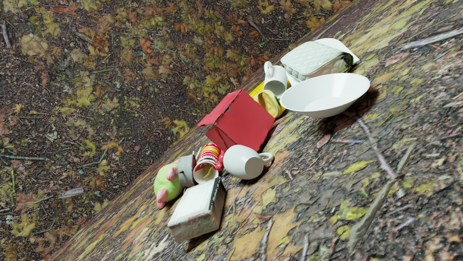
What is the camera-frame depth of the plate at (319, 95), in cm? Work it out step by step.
Edges: (281, 105), (370, 83)
True span across the line of sight ≈ 18.4 cm
Span in pixels = sqrt((370 - 281)^2 + (105 - 83)^2) = 92 px
Focal length ≈ 330 px
Depth = focal length * true span / span in pixels = 330 * 18.4 / 92 = 66.0 cm
